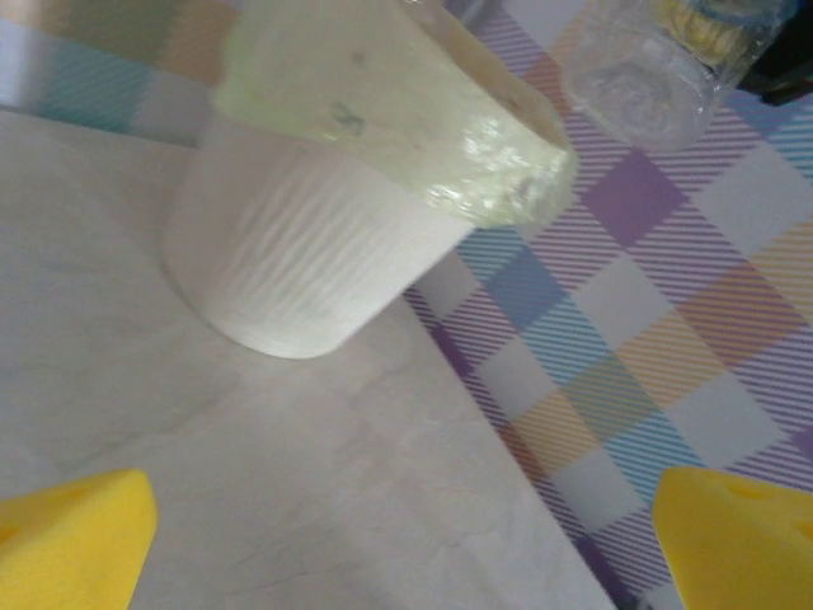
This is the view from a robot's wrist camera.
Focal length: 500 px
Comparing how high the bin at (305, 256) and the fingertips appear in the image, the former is higher.
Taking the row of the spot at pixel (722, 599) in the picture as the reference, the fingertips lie above it.
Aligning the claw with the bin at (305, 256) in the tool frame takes 0.072m to the left and 0.060m down.
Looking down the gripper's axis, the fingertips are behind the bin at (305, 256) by 0.292m.
